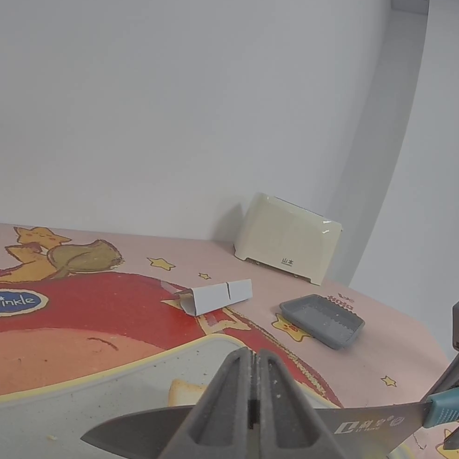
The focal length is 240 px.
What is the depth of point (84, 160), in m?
0.302
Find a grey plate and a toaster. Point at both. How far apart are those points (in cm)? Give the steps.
Grey plate: pixel (322, 320), depth ~ 35.8 cm
Toaster: pixel (285, 239), depth ~ 56.9 cm
Gap in the image plane ~ 12.2 cm
Depth gap = 56.9 - 35.8 = 21.1 cm
Straight-line distance = sqrt(gap in the image plane**2 + depth gap**2) = sqrt(12.2**2 + 21.1**2) = 24.4 cm
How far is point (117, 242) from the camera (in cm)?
35.5
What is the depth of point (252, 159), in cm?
65.2
